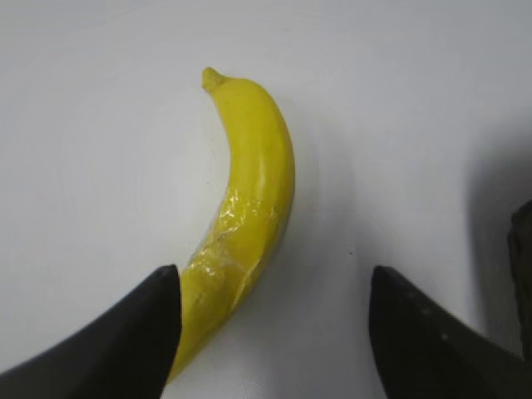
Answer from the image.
Is the gripper's aim off the banana at x=244, y=207 by no more than 3.5 cm? Yes or no?
Answer: Yes.
Distance the end effector must still advance to come level with the banana at x=244, y=207? Round it.
Answer: Roughly 8 cm.
